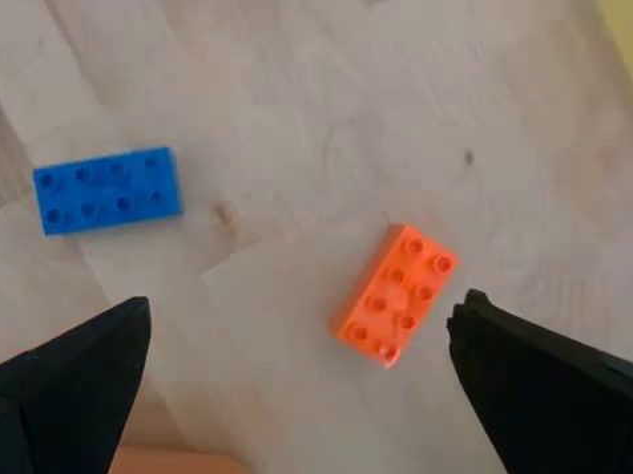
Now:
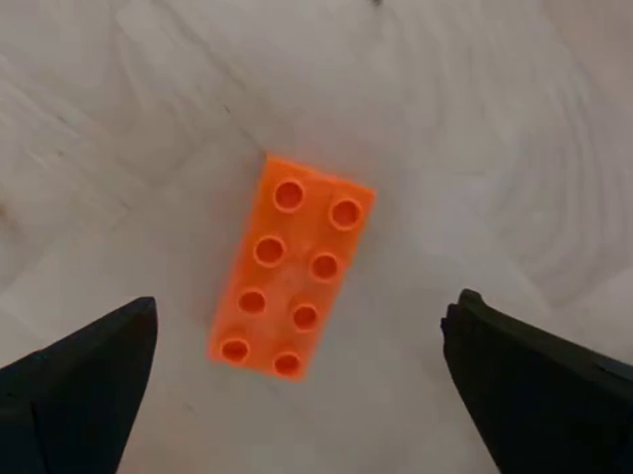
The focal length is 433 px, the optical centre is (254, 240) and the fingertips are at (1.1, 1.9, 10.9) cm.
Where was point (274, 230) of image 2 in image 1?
[402, 264]
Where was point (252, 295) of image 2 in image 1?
[380, 301]
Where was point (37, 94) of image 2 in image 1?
[273, 159]
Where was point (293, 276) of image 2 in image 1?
[406, 294]
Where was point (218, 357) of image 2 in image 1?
[349, 337]
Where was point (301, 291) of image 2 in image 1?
[409, 304]
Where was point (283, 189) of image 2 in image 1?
[412, 242]
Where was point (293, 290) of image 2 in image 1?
[404, 302]
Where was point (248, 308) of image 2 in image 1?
[375, 308]
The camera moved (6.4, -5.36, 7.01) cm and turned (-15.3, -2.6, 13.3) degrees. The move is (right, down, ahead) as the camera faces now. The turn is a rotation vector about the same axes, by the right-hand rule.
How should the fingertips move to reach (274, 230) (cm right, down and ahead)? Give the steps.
In image 1: (402, 264)
Lens distortion: small
Without the rotation = (402, 264) rotated by (15.3, 2.6, -13.3) degrees = (417, 108)
Disparity in x = 417 - 274 = 143 px
Pixels from centre = 417 - 254 = 163 px
Depth = (focal length * move right - pixels from centre * move ahead) / disparity = (433 * 6.4 - 163 * 7.01) / 143 = (2771.2 - 1142.63) / 143 = 1628.57 / 143 = 11.4 cm
Right of the camera = (x - centre x) * depth / focal length = (274 - 254) * 11.4 / 433 = 0.5 cm
Down from the camera = (y - centre y) * depth / focal length = (230 - 240) * 11.4 / 433 = -0.3 cm
Offset = (right, down, depth) - fingertips = (0.5, -0.3, 11.4) - (1.1, 1.9, 10.9) = (-0.6, -2.2, 0.5) cm
Between the fingers? no
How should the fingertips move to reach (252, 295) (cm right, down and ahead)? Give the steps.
In image 1: (380, 301)
Lens distortion: small
Without the rotation = (380, 301) rotated by (15.3, 2.6, -13.3) degrees = (400, 152)
Disparity in x = 400 - 252 = 148 px
Pixels from centre = 400 - 254 = 146 px
Depth = (focal length * move right - pixels from centre * move ahead) / disparity = (433 * 6.4 - 146 * 7.01) / 148 = (2771.2 - 1023.46) / 148 = 1747.74 / 148 = 11.8 cm
Right of the camera = (x - centre x) * depth / focal length = (252 - 254) * 11.8 / 433 = -0.1 cm
Down from the camera = (y - centre y) * depth / focal length = (295 - 240) * 11.8 / 433 = 1.5 cm
Offset = (right, down, depth) - fingertips = (-0.1, 1.5, 11.8) - (1.1, 1.9, 10.9) = (-1.2, -0.4, 0.9) cm
Between the fingers? maybe
